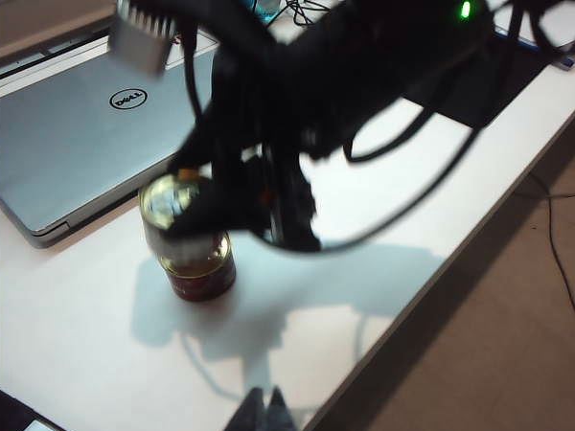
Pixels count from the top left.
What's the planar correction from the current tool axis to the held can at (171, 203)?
left 7.8 centimeters and down 3.8 centimeters
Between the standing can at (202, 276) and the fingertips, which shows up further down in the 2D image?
the fingertips
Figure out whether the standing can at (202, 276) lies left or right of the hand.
left
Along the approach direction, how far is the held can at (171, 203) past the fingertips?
18.2 centimeters
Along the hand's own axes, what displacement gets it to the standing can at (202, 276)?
left 6.9 centimeters, down 10.1 centimeters and forward 19.3 centimeters
